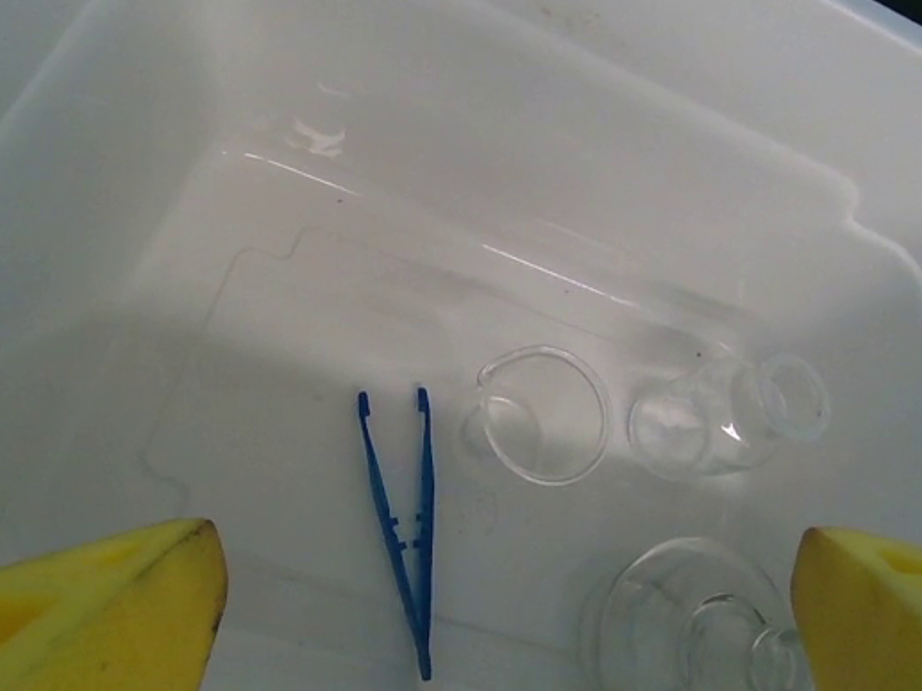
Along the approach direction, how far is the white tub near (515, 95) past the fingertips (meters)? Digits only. 0.19
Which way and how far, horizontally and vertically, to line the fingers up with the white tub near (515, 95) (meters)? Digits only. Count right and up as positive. 0.00, 0.03
